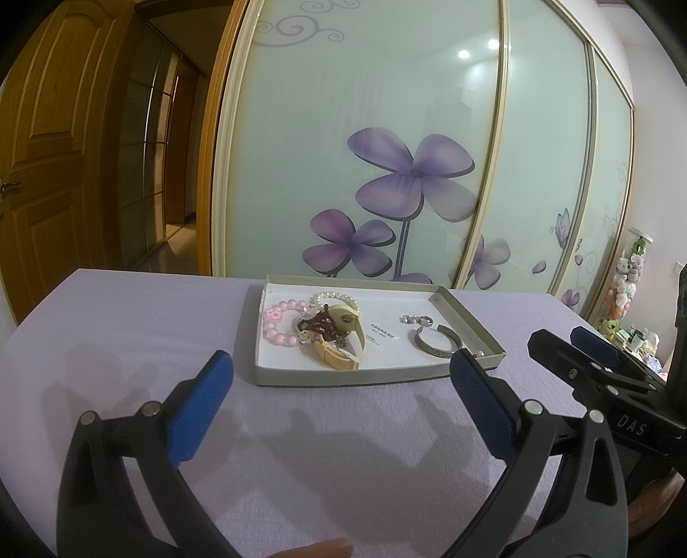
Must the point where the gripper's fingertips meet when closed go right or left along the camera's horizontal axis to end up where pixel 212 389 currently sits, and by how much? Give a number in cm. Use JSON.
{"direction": "left", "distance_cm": 4.6}

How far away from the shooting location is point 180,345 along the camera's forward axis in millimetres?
247

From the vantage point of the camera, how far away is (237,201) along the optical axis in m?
0.652

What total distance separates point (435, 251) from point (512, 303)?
15.40 inches

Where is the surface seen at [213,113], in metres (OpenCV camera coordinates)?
(-0.323, -0.417, 0.506)

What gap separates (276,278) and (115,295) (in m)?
0.262

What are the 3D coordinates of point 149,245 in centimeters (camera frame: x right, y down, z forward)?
(-180.1, -32.6, 197.0)

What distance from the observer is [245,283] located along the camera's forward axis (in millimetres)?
395

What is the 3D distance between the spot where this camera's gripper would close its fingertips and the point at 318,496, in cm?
12.0

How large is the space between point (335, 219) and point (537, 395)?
64.4 centimetres

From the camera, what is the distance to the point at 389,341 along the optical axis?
322mm

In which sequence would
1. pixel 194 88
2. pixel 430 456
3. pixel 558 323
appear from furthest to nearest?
pixel 194 88 → pixel 558 323 → pixel 430 456

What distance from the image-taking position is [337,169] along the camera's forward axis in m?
0.669

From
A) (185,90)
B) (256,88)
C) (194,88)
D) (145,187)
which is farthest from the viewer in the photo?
(194,88)

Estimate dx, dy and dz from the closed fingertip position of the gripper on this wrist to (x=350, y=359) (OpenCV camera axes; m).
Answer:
(0.008, 0.044, 0.121)

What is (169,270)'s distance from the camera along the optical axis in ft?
6.209

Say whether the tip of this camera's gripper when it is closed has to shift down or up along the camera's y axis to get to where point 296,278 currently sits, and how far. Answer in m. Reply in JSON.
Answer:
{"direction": "up", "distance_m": 0.037}

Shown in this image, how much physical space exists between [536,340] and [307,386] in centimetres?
19.8

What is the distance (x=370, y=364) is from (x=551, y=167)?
3.931 feet

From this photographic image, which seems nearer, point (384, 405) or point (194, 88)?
point (384, 405)

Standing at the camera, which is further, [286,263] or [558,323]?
[286,263]

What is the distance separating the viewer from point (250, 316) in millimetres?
323

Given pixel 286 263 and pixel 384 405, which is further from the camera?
pixel 286 263

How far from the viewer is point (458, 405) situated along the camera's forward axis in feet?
0.769

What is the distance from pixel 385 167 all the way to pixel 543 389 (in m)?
0.655

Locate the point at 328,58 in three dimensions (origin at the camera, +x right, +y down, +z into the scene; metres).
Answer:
(-0.038, -0.587, 0.514)

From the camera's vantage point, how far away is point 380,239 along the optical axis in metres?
0.792
